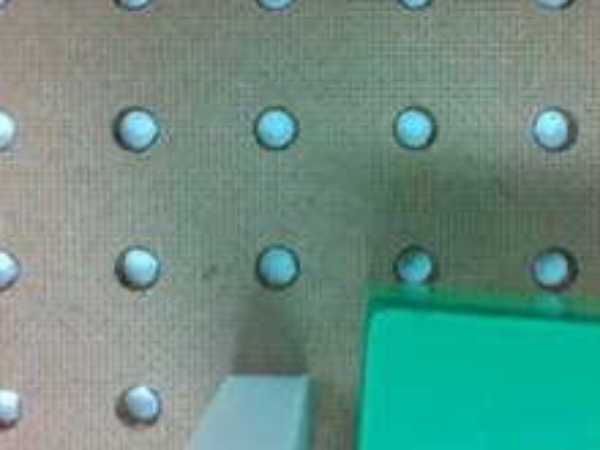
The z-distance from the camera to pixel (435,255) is 15.1 centimeters.
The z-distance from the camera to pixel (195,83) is 15.1 centimeters.
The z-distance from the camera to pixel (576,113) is 14.8 centimeters.
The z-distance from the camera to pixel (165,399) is 15.6 centimeters.
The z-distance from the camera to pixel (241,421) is 13.5 centimeters.
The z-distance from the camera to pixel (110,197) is 15.4 centimeters.
